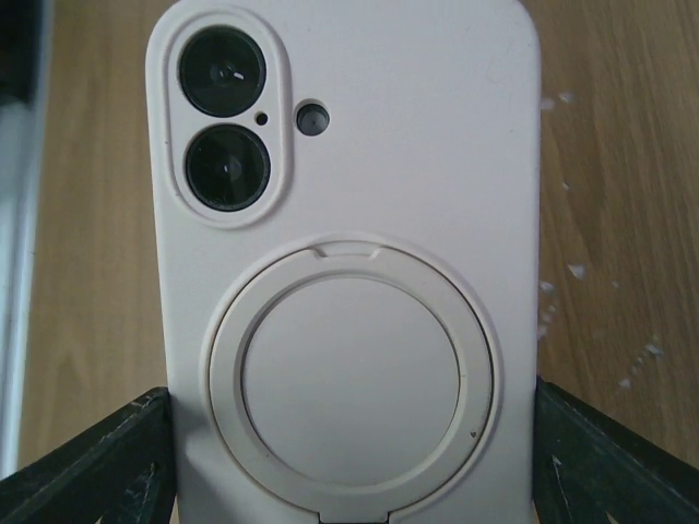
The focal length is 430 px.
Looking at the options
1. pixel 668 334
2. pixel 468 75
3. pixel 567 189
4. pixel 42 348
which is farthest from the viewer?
pixel 42 348

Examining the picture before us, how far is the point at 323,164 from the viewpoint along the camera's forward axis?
80 mm

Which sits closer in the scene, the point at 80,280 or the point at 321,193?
the point at 321,193

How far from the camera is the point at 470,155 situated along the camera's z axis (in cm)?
8.0

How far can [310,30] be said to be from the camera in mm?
78

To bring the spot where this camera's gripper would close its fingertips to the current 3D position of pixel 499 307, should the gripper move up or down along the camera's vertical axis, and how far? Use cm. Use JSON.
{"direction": "up", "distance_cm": 2.4}

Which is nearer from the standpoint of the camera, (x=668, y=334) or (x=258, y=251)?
(x=258, y=251)

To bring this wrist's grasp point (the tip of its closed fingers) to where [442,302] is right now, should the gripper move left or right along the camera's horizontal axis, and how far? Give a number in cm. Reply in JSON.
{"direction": "right", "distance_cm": 1.7}

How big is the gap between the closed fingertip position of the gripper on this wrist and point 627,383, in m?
0.146

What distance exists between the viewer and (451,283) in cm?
8.2

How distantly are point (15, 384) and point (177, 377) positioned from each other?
255 mm

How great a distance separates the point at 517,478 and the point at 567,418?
1.9 cm

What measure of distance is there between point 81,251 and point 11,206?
0.075 metres

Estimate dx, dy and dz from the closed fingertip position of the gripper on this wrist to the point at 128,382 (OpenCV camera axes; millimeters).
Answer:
(-128, 35, 147)

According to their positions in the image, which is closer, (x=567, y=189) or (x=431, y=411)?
(x=431, y=411)

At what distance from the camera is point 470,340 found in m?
0.082

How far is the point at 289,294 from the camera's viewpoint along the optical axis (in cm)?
8.3

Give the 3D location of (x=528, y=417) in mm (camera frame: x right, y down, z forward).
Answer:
(35, 31, 85)

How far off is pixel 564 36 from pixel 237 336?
0.742 ft

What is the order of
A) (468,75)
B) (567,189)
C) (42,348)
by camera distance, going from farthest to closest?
(42,348) → (567,189) → (468,75)

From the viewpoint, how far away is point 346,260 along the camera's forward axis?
81mm

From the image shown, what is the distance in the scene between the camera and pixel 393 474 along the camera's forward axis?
0.084 metres

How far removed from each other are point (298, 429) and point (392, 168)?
0.054 meters

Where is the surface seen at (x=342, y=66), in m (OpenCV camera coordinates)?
(-0.002, -0.036, 0.078)

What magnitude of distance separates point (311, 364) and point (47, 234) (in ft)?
0.907

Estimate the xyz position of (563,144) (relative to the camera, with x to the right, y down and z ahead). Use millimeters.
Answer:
(102, -58, 205)

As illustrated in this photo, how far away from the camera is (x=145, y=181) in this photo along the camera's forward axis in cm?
26.5
